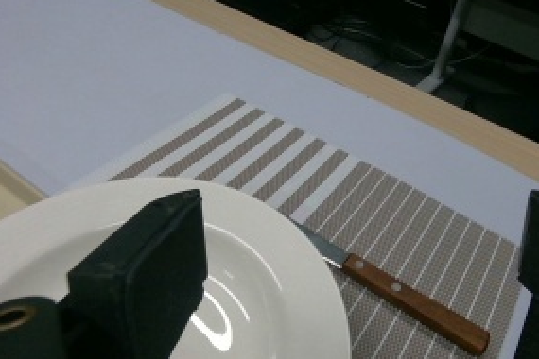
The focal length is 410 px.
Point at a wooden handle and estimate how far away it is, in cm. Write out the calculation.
Location: (435, 316)
Edges: (346, 263), (486, 346)
Span in the image = √((486 - 346)² + (346 - 263)²) = 163 px
True span ≈ 9.5 cm
Distance from the camera = focal length × true span / span in the image = 410 × 9.5 / 163 = 23.9 cm
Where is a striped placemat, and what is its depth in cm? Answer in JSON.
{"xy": [233, 146], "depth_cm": 34.4}
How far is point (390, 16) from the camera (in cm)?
182.8
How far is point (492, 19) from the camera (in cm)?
148.5
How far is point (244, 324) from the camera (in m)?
0.223
